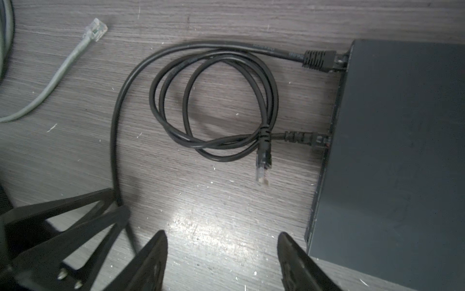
The planar move that aligns the end effector with the plug @ (262, 164) is 0.032 metres to the right and 0.021 metres up.
To point straight at the switch @ (390, 151), the robot's hand shifts in its camera picture up.
In the camera picture, the jaws need to travel toward the coil @ (213, 101) by going up.
